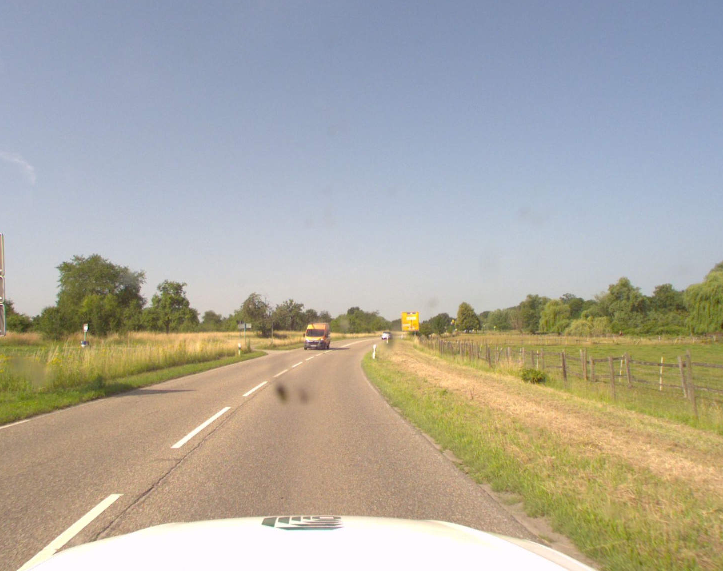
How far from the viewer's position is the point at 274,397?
11.9 meters

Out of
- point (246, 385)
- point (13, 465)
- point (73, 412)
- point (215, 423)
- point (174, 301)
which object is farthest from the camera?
point (174, 301)

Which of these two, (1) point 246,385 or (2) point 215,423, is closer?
(2) point 215,423

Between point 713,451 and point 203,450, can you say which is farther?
point 713,451

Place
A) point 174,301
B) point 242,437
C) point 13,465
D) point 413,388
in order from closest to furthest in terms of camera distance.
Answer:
1. point 13,465
2. point 242,437
3. point 413,388
4. point 174,301

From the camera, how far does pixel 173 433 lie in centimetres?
720

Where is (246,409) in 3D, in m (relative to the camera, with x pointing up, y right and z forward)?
(-2.57, -2.43, 9.78)

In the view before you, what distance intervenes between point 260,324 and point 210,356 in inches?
1882

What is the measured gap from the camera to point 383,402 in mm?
11187

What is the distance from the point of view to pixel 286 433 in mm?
7328

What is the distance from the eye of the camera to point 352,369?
22122 millimetres

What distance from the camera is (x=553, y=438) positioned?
6.63 m

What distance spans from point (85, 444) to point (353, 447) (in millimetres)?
3806

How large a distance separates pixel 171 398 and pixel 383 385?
605cm

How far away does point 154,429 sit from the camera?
744cm

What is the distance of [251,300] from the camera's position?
76710mm

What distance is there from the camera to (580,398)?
50.8 feet

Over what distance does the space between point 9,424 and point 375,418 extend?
261 inches

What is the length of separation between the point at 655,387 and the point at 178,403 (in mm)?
20298

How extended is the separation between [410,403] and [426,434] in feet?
9.30

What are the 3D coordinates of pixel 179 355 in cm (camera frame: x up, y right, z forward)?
(-355, -947, 2390)

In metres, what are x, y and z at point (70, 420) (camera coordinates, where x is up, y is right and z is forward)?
(-2.47, -5.46, 8.24)

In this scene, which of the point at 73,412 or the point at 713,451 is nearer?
the point at 713,451
